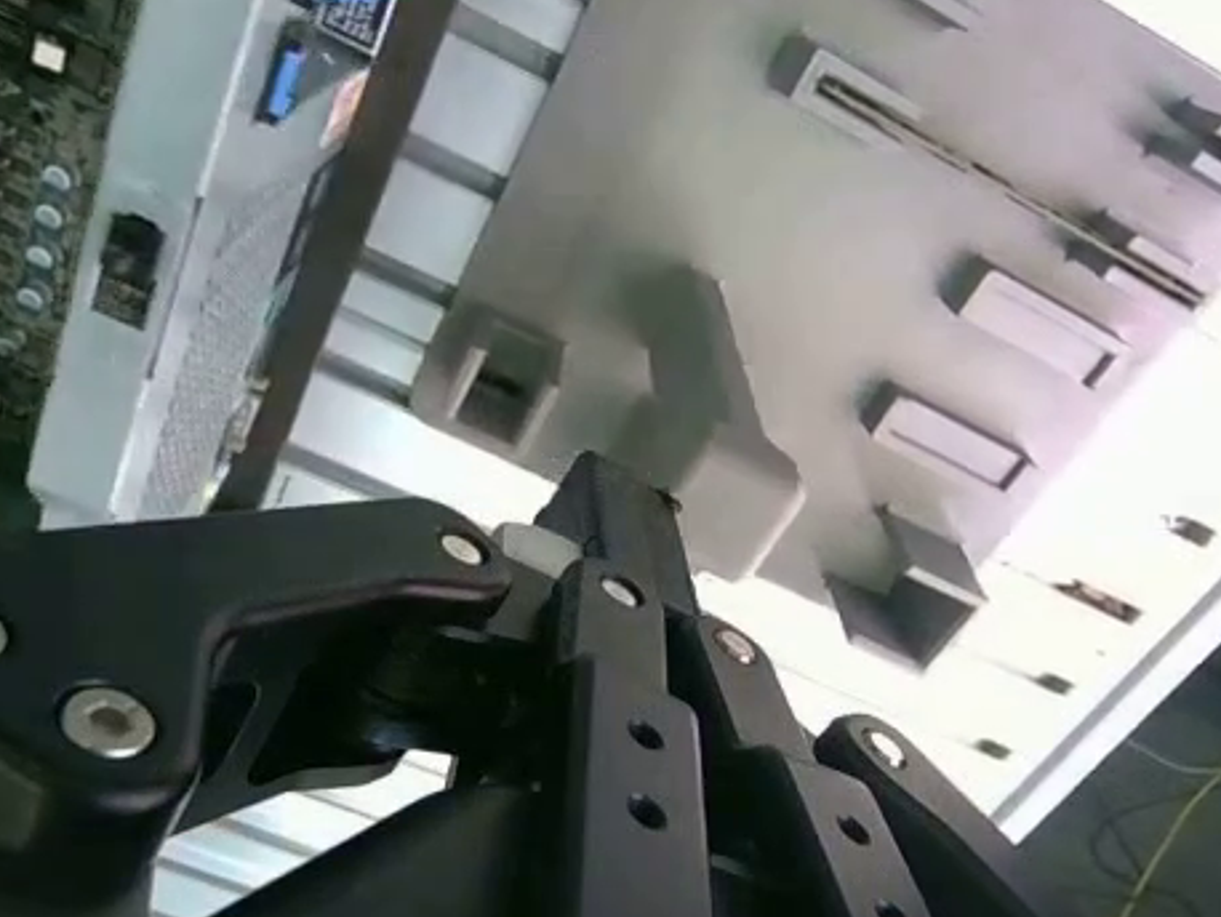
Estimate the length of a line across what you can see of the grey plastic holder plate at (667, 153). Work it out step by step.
Real span ~ 21.2 cm
Edge pixels: (547, 102), (1129, 381)
Span in pixels = sqrt((1129 - 547)**2 + (381 - 102)**2) = 645 px
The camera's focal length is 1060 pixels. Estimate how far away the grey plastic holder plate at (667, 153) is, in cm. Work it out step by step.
Depth = focal length * real span / span in pixels = 1060 * 21.2 / 645 = 34.8 cm
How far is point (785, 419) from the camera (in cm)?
36.3
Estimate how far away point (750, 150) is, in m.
0.318
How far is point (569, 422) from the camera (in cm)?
36.8
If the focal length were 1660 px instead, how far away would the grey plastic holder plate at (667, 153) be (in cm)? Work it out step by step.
Depth = focal length * real span / span in pixels = 1660 * 21.2 / 645 = 54.6 cm
